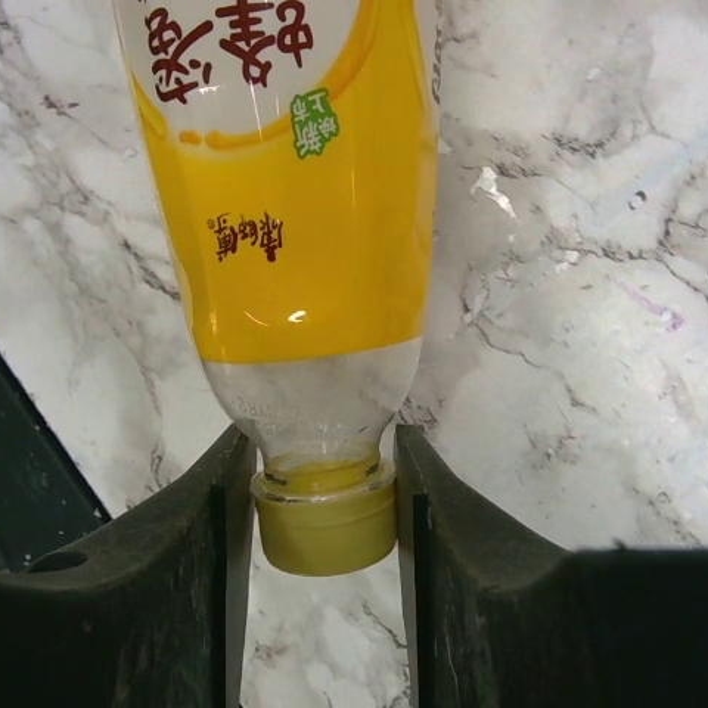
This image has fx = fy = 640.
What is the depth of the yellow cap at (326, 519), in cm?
12.9
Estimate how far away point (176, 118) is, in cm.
10.4
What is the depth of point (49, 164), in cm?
22.9
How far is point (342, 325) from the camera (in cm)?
11.1
